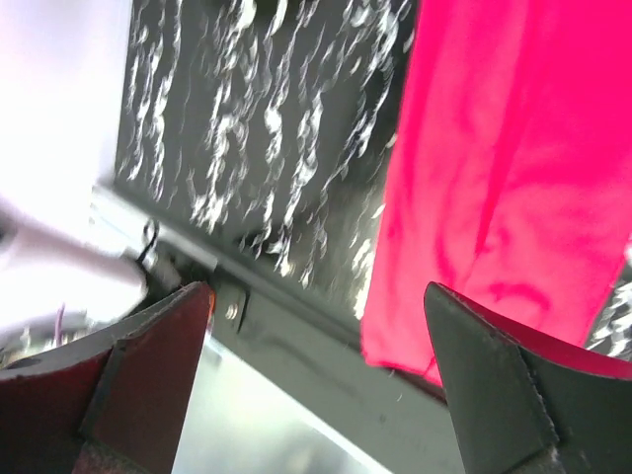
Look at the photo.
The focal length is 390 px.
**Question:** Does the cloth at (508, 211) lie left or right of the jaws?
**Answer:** right

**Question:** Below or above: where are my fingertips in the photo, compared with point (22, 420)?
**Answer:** above

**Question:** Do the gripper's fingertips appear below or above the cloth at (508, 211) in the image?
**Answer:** below

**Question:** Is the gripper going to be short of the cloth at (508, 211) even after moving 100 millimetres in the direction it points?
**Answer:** yep

